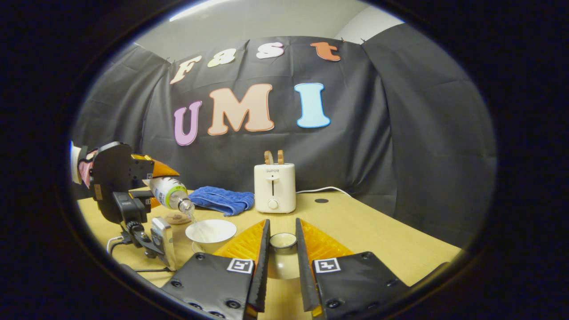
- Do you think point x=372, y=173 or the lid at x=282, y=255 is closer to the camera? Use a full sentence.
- Between point x=372, y=173 and the lid at x=282, y=255, the lens is nearest to the lid at x=282, y=255.
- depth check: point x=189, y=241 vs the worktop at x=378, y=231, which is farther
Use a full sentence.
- Checking point x=189, y=241 against the worktop at x=378, y=231, the farther from the camera turns out to be the worktop at x=378, y=231.
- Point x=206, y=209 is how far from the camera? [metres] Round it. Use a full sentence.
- The estimated depth of point x=206, y=209 from the camera is 0.44 m.
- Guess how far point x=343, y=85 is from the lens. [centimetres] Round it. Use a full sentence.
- In camera coordinates, point x=343, y=85 has a depth of 69 cm.
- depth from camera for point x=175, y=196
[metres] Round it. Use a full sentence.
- The range from the camera to point x=175, y=196 is 0.20 m.
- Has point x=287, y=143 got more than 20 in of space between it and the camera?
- yep
